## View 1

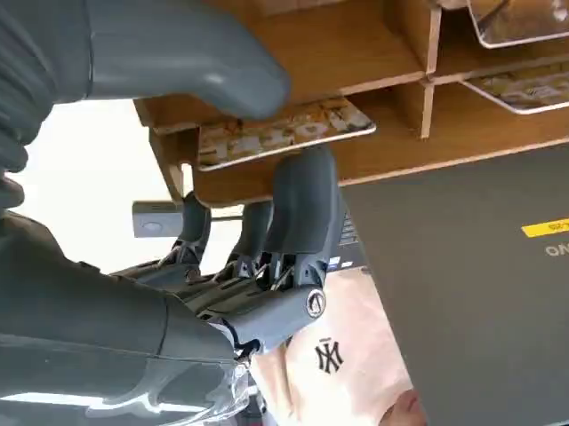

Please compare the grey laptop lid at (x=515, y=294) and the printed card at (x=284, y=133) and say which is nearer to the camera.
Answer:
the printed card
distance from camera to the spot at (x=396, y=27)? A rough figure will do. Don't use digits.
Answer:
one hundred sixty millimetres
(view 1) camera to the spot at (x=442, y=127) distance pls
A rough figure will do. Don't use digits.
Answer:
one hundred sixty-nine millimetres
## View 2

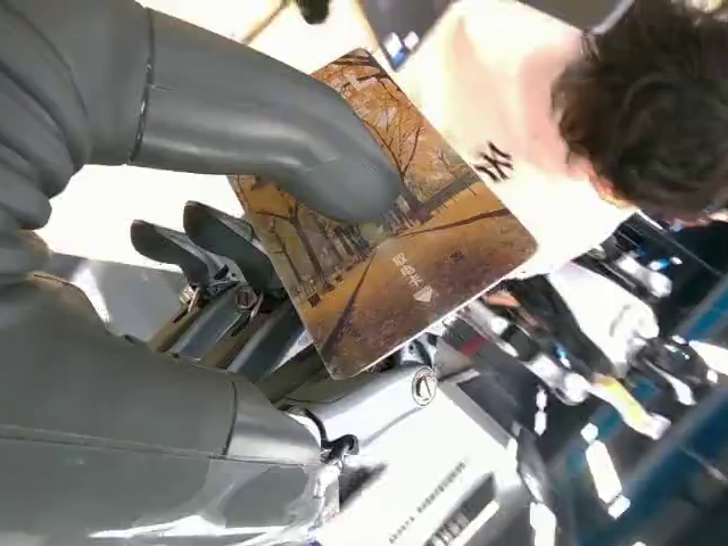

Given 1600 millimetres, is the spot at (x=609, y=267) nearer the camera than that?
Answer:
no
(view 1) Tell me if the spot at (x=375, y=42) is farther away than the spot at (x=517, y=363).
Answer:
no
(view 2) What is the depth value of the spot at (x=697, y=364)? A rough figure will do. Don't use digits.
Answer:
one thousand seven hundred twenty-one millimetres
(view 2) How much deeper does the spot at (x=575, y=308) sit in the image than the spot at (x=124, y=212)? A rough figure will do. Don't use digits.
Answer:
one thousand four hundred fifty-three millimetres
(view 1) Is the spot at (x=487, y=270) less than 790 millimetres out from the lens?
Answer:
yes
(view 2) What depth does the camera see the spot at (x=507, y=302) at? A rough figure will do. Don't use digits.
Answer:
two thousand two hundred thirty-three millimetres
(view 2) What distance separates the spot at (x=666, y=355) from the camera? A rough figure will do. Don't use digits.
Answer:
one thousand seven hundred eighty-seven millimetres
